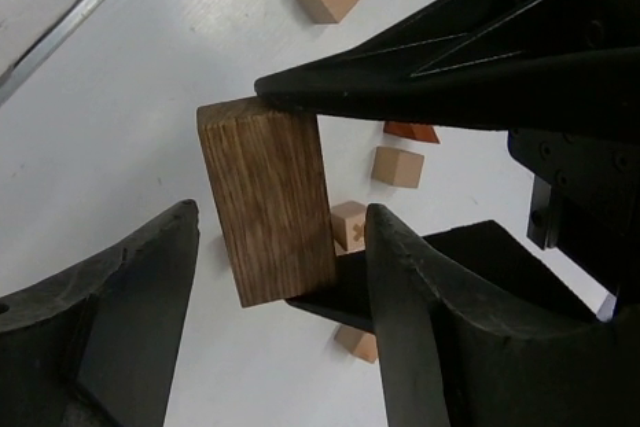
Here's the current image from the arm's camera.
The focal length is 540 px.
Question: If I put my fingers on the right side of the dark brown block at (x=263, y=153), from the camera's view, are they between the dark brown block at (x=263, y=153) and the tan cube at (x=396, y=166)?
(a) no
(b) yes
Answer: (b)

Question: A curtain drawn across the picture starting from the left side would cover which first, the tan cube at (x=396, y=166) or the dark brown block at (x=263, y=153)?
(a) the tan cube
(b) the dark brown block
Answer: (b)

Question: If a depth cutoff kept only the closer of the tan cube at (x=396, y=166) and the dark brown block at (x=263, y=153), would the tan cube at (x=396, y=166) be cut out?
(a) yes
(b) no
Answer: (a)

